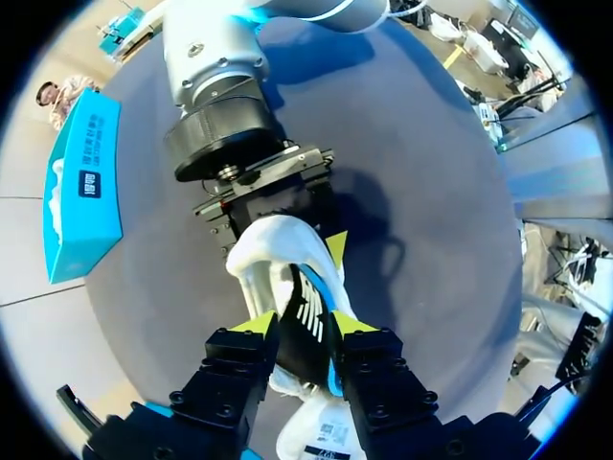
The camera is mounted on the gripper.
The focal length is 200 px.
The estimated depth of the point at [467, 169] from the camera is 19.8 cm.
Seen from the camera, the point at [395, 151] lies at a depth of 21.1 cm.
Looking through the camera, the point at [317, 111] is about 21.9 cm away.
